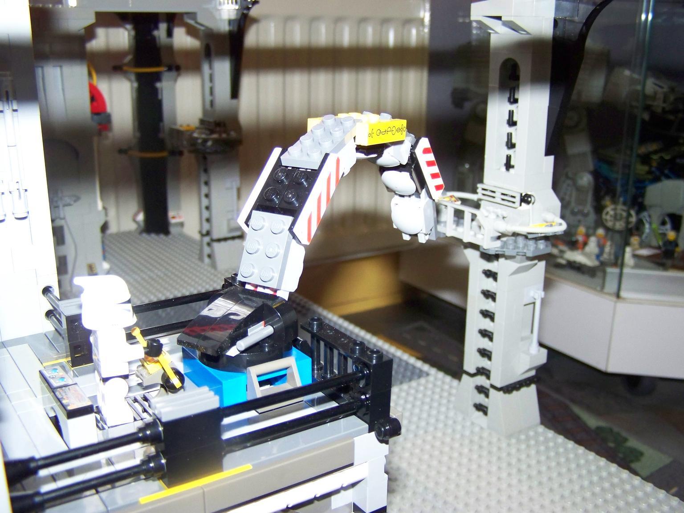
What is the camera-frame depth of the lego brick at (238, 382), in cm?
25.6
